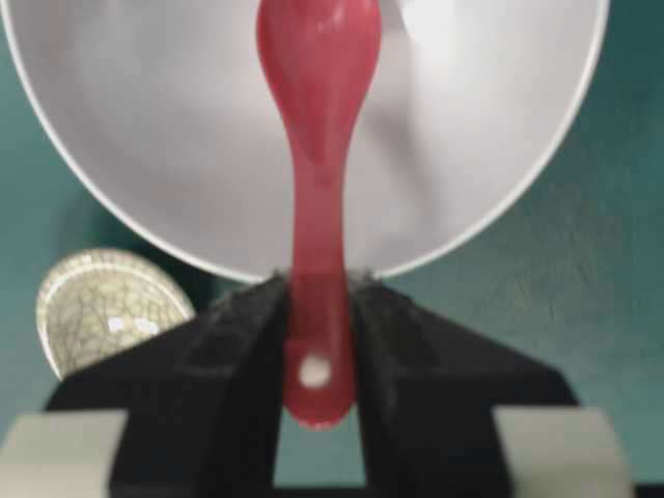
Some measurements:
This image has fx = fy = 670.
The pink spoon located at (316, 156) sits 0.17 m from the camera.
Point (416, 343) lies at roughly 0.10 m from the camera.
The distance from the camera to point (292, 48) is 0.17 m.
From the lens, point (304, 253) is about 0.16 m away.
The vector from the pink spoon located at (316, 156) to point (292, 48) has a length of 0.03 m.
